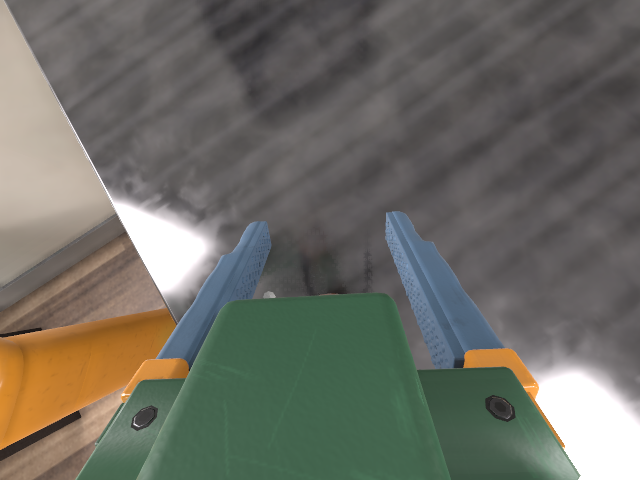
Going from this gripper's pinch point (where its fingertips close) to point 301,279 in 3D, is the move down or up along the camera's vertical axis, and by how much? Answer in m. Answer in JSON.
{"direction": "down", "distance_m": 0.042}

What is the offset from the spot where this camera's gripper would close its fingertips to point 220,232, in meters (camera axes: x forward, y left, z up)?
(0.103, 0.099, 0.001)

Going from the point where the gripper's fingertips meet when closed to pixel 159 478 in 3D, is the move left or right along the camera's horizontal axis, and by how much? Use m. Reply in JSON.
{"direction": "left", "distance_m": 0.020}

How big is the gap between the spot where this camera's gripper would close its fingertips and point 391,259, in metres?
0.109

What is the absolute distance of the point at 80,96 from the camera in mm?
303

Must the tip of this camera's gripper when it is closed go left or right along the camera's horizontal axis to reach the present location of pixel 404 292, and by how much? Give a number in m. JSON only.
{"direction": "right", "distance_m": 0.070}

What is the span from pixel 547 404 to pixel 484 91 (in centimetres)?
27.7

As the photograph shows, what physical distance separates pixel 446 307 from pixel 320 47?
0.295 metres

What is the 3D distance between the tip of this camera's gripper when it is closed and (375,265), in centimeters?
10.3

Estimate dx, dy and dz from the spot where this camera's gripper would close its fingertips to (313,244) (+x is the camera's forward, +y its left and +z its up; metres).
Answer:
(0.095, 0.010, -0.010)

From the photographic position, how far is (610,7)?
0.269 m

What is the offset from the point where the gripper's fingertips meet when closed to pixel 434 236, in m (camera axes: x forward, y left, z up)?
(0.087, -0.098, -0.003)

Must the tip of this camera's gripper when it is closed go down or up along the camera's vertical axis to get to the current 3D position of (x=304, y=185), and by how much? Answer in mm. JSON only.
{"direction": "up", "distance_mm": 45}

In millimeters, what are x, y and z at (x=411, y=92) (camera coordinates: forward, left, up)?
(274, -88, 141)

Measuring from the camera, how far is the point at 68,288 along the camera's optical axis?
1233 mm

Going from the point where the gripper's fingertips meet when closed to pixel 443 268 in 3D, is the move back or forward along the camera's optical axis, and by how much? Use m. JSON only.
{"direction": "back", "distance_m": 0.060}

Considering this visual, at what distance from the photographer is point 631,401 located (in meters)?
0.228

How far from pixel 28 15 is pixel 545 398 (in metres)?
0.643

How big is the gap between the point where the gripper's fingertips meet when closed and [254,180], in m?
0.136

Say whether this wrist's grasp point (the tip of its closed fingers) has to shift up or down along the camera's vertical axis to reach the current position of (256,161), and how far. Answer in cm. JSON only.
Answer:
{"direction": "up", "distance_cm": 7.0}
